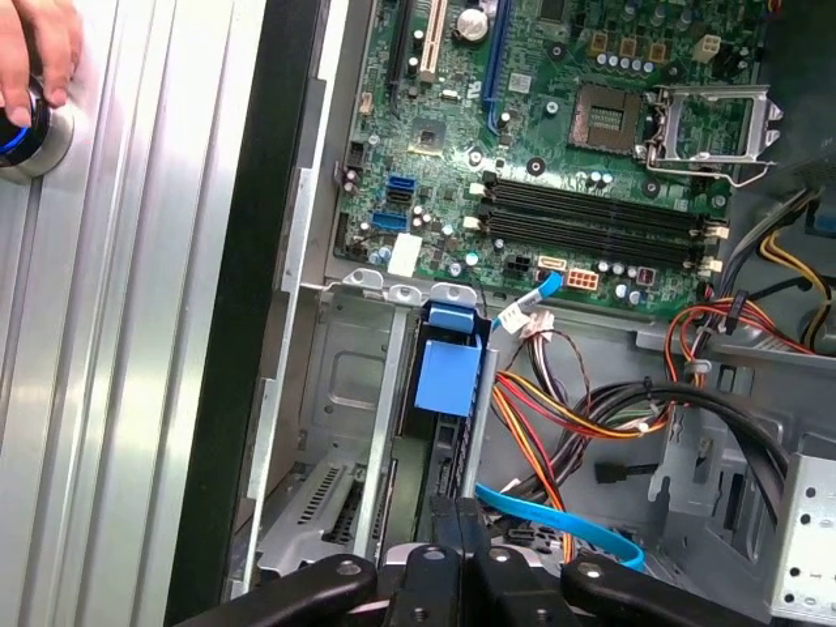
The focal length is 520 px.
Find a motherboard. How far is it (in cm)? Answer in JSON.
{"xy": [506, 124], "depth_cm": 33.0}
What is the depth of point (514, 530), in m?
0.28
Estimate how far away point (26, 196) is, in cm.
35.8
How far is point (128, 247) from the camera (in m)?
0.36
